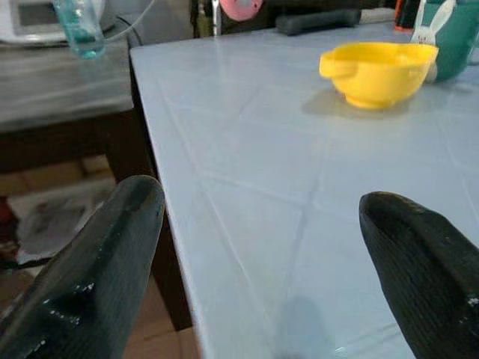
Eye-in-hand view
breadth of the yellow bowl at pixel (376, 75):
0.105 metres
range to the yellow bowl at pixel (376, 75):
0.304 metres
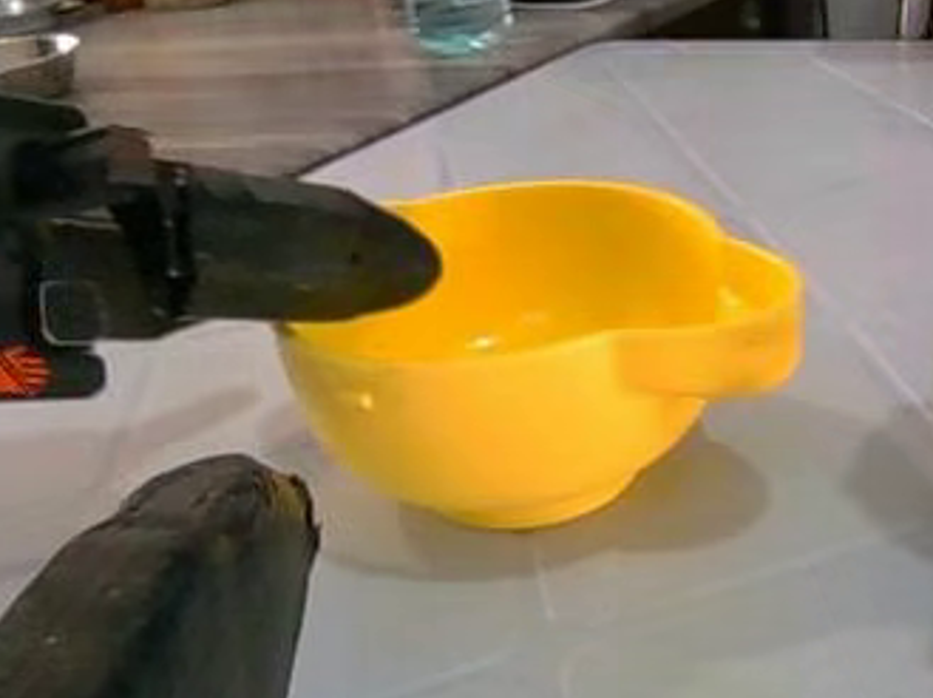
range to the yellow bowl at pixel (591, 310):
0.312 metres
